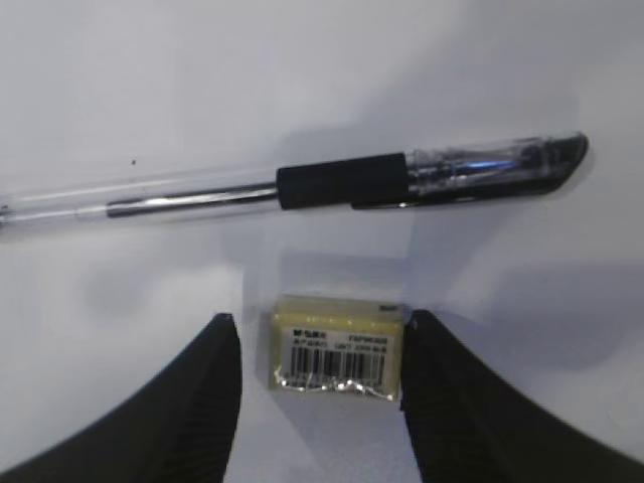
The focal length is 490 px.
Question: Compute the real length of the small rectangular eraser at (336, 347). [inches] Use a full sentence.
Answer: Lengthwise, the small rectangular eraser at (336, 347) comes in at around 1.2 inches.

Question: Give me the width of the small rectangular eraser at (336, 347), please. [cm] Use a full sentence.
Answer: The span of the small rectangular eraser at (336, 347) from edge to edge is 2.2 centimetres.

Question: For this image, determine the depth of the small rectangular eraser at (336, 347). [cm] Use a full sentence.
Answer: From the viewpoint of this photo, the small rectangular eraser at (336, 347) is 11.7 centimetres away.

